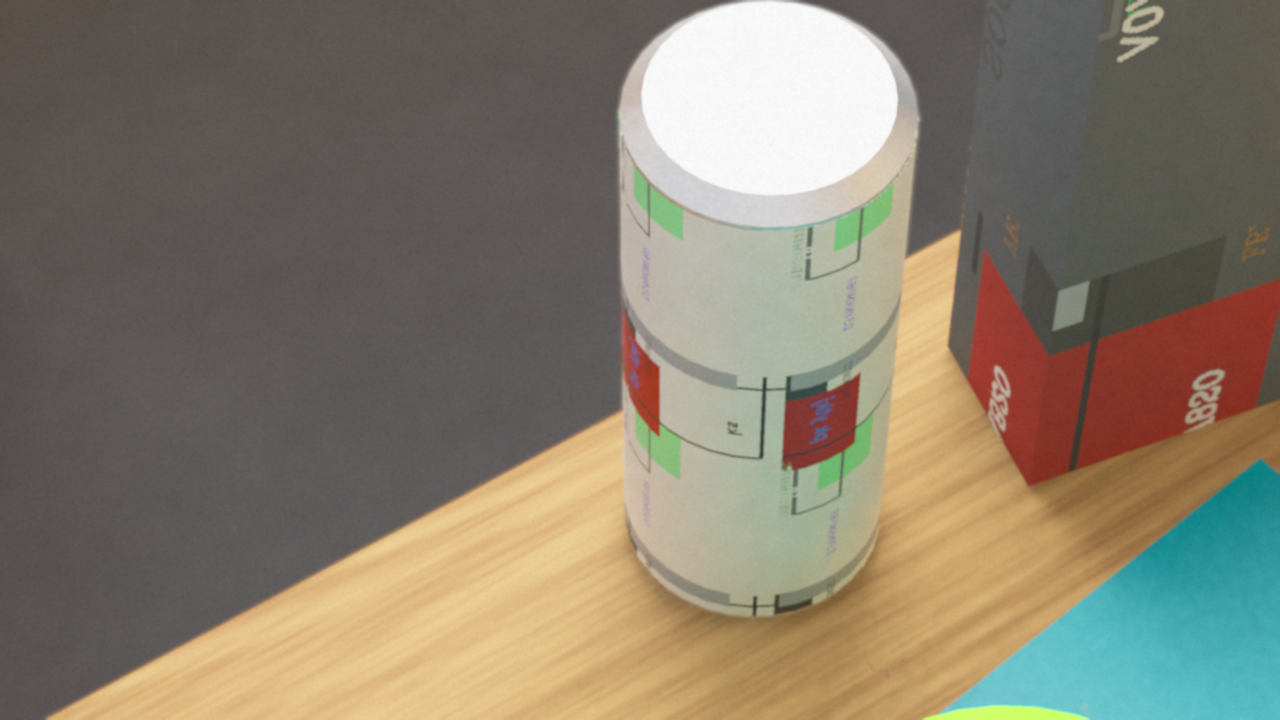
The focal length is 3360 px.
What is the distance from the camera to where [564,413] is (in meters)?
1.85

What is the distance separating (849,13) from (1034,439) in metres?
1.35

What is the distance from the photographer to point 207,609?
5.820ft

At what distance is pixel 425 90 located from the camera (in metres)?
1.99

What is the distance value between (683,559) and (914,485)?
0.201ft

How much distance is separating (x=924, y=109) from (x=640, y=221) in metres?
1.40

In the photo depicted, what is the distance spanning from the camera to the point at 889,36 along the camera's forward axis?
6.613 ft

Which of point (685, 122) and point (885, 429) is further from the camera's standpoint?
point (885, 429)

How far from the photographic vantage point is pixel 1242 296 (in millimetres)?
680

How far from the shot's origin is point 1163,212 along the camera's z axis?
645 millimetres

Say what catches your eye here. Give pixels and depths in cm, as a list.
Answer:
- can (761, 301): 59.8 cm

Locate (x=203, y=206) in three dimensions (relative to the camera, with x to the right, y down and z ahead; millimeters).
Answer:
(-252, -89, 1939)

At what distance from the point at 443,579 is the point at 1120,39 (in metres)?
0.19

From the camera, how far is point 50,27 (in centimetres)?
202.2

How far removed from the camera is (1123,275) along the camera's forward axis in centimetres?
65.7

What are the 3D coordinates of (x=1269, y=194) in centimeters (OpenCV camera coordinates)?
(12.3, -3.2, 65.5)

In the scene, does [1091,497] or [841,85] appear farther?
[1091,497]

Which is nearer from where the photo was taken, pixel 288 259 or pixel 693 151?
pixel 693 151
